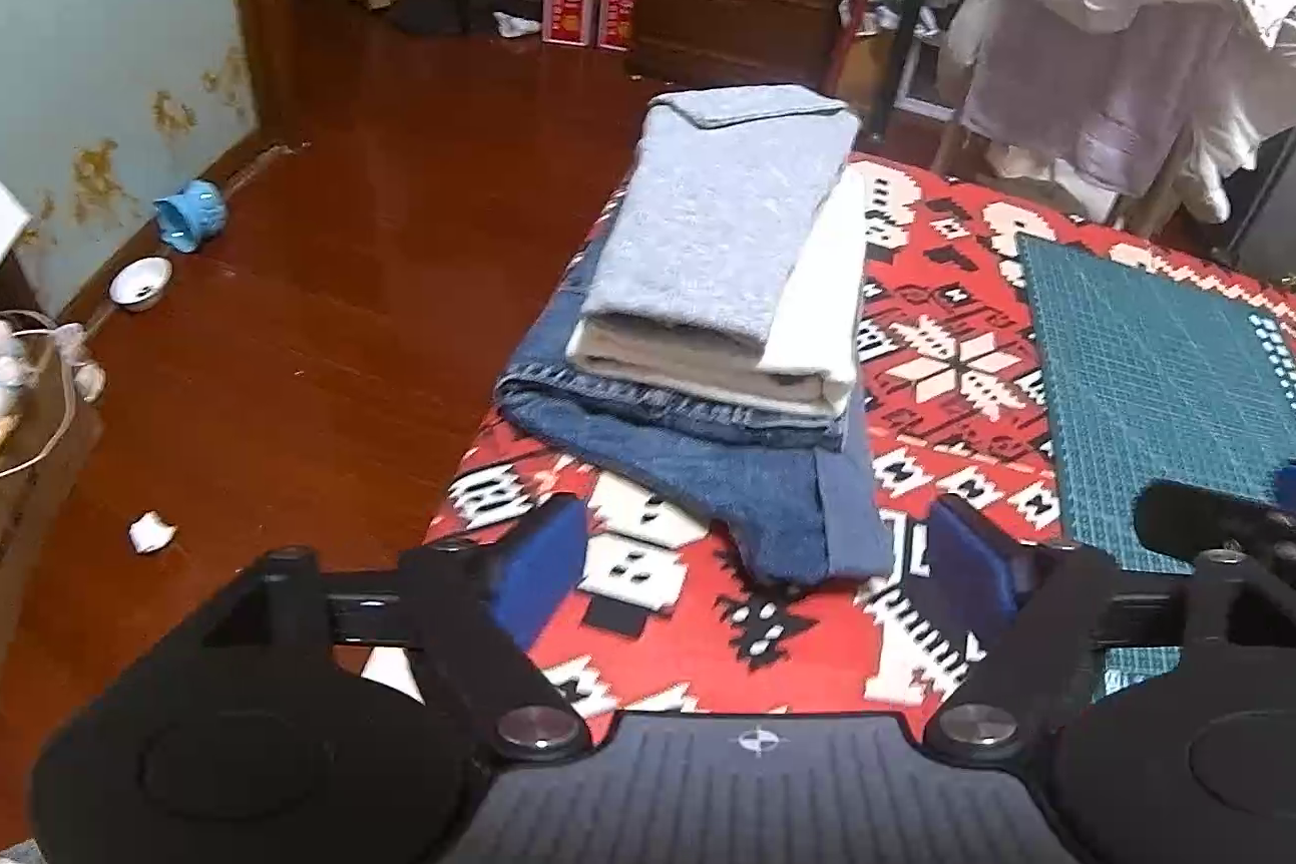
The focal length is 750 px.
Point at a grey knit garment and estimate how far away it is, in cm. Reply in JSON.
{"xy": [736, 170], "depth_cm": 40.7}
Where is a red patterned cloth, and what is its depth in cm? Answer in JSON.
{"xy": [663, 623], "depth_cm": 31.3}
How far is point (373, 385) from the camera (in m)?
0.961
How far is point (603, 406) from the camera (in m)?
0.371
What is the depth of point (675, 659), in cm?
30.2
